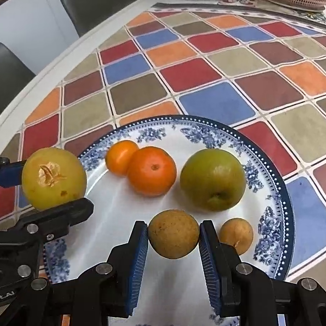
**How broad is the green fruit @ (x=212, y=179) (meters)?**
0.046m

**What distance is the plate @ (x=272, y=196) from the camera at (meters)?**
0.163m

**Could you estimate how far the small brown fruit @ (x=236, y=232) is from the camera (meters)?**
0.142m

